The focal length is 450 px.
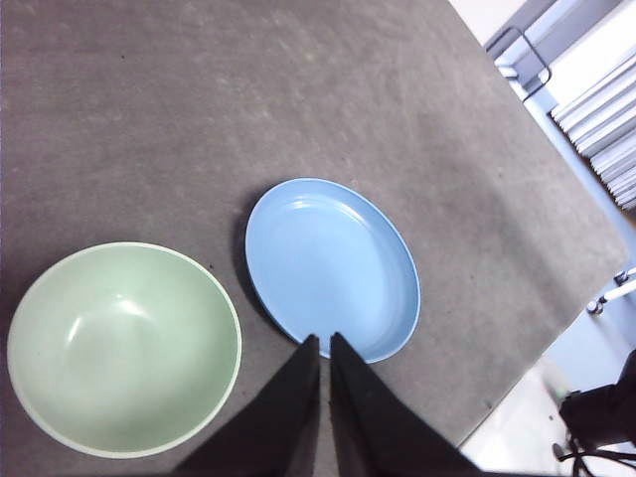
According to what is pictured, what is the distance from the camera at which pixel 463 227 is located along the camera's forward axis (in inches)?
24.83

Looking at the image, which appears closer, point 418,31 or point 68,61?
point 68,61

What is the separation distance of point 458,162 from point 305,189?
13.03 inches

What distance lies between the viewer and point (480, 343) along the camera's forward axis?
532 mm

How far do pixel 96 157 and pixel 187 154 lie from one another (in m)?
0.081

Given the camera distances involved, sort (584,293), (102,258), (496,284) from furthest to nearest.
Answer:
1. (584,293)
2. (496,284)
3. (102,258)

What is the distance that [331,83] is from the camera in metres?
0.629

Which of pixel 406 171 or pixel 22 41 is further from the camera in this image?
pixel 406 171

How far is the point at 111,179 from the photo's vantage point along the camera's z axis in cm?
38.7

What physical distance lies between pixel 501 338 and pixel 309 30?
504 millimetres

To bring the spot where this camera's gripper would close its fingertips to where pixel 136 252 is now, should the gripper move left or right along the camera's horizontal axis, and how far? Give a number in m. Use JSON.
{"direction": "left", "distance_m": 0.135}

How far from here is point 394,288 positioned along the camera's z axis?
486 mm

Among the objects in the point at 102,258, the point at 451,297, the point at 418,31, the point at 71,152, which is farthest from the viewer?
the point at 418,31

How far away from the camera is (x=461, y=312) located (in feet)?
1.776

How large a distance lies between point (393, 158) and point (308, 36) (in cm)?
22.1

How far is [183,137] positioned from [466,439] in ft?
1.355

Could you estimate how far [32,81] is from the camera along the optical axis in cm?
39.2

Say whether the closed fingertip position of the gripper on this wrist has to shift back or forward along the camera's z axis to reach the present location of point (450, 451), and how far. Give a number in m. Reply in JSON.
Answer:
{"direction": "back", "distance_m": 0.052}

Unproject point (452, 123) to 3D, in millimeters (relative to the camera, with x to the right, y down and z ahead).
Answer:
(213, -194, 759)

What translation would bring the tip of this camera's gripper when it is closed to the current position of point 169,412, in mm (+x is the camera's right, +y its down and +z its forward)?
(-105, 86, 180)

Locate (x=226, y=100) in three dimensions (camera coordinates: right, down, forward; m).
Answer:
(-0.111, -0.155, 0.505)

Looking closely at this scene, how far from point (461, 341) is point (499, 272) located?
0.151m

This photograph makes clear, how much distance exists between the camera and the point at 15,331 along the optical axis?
25.8 centimetres

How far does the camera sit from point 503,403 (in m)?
0.500

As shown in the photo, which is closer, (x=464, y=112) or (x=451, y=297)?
(x=451, y=297)

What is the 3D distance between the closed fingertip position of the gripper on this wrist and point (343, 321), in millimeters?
315

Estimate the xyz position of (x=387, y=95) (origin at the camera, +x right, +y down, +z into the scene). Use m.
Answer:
(0.094, -0.220, 0.692)
